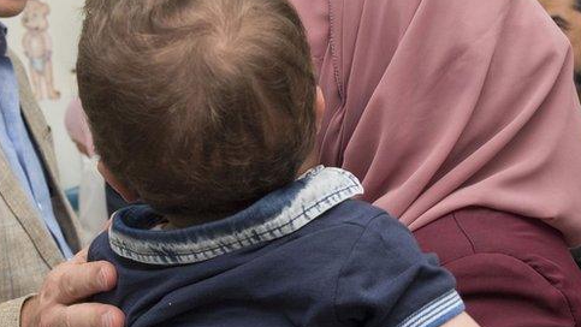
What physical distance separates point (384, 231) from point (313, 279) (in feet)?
0.24

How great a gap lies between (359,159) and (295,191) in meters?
0.18

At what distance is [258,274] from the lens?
730mm

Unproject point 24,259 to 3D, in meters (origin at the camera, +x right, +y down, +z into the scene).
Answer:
(-0.40, 0.14, 1.28)

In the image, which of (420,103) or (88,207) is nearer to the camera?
(420,103)

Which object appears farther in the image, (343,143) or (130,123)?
(343,143)

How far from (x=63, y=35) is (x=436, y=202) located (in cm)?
445

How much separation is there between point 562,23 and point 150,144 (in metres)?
2.00

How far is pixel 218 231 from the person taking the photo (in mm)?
750

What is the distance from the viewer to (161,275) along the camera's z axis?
0.79 m

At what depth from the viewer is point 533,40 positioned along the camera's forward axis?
2.88 ft

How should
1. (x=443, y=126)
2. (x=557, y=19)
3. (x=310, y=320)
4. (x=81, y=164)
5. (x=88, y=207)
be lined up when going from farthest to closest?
(x=81, y=164), (x=88, y=207), (x=557, y=19), (x=443, y=126), (x=310, y=320)

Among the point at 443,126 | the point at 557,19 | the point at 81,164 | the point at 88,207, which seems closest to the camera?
the point at 443,126

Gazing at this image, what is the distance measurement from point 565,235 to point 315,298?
326 mm

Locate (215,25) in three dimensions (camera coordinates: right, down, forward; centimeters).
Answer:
(-7, -12, 73)

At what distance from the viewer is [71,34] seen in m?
5.03

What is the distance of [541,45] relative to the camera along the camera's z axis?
88 centimetres

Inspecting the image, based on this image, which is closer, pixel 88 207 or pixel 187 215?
pixel 187 215

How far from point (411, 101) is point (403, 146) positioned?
5 cm

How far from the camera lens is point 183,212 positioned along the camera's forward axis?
2.62 ft

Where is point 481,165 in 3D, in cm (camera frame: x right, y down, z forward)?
(19, 0, 84)

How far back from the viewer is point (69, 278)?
0.86m

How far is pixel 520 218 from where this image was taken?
83 cm
